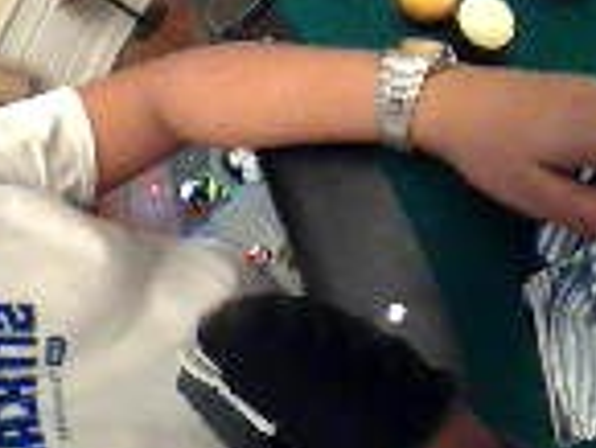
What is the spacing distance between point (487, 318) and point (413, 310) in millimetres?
52

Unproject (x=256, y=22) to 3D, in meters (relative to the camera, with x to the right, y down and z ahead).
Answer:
(-0.041, -0.239, 0.332)

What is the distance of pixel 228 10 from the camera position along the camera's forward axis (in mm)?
334

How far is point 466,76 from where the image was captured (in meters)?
0.15

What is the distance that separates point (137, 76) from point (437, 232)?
0.28m

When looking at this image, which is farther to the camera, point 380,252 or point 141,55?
point 141,55

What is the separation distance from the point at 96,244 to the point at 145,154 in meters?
0.10

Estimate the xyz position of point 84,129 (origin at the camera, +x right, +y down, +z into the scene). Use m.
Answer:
(-0.176, -0.078, 0.219)

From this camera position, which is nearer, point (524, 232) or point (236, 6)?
point (524, 232)

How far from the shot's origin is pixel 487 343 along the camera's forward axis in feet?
0.63

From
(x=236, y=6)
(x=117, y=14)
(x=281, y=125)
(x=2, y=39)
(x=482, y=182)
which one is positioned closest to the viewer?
(x=482, y=182)

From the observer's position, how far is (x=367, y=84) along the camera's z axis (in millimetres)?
177

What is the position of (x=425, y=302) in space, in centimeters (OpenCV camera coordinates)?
(9.1, 5.6, 22.2)

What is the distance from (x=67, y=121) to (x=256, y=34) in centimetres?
23.4

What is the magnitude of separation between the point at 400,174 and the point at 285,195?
102 millimetres

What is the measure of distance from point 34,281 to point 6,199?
0.07 meters

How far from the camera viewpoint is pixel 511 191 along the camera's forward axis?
0.13 meters

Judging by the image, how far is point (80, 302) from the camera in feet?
0.60

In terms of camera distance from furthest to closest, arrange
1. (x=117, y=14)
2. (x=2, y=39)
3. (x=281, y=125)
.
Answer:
(x=117, y=14) > (x=2, y=39) > (x=281, y=125)

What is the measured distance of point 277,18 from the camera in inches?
12.50

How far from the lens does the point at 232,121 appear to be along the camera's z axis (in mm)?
225

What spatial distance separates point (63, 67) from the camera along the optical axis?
167.2 cm

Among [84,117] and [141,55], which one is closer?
[84,117]
